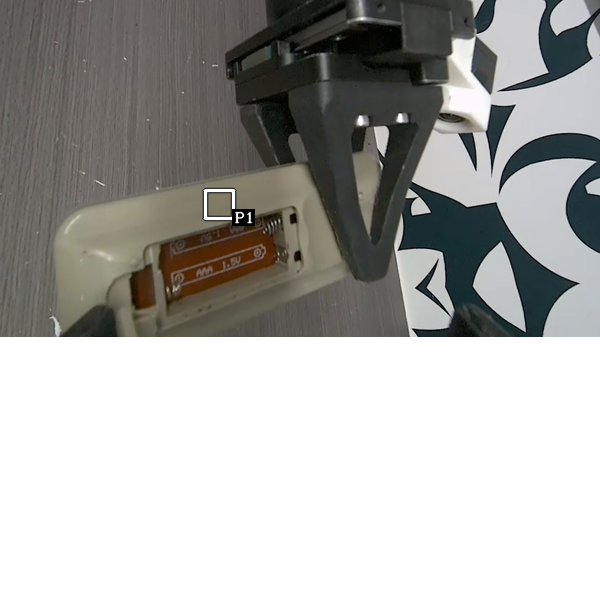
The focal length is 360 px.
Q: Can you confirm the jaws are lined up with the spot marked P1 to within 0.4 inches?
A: Nope
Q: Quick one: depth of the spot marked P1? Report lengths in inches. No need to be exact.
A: 5
